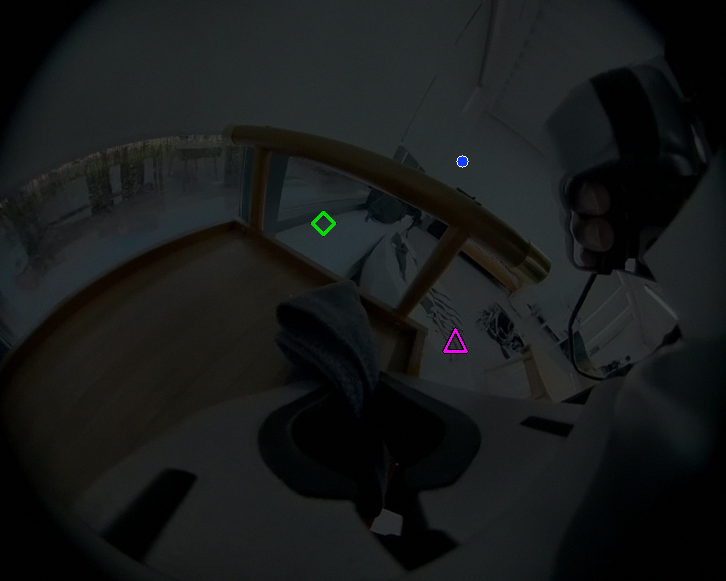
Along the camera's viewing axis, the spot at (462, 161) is 218.8 cm out.
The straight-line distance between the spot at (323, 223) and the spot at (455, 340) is 108.0 cm.
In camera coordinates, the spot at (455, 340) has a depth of 100.6 cm.
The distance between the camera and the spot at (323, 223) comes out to 90.8 cm.
